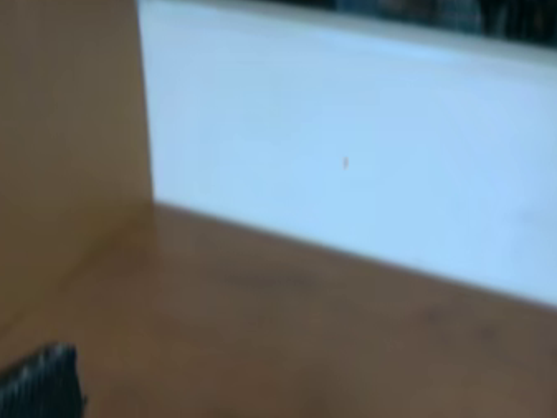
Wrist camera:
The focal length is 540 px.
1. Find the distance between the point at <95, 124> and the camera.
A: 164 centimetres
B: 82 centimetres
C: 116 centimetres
B
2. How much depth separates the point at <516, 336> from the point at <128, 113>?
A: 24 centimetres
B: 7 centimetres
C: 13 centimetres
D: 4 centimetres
C
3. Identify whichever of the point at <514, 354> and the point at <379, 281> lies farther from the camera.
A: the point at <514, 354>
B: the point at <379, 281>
B
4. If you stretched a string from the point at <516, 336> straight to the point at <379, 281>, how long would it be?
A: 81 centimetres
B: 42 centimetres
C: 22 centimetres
C
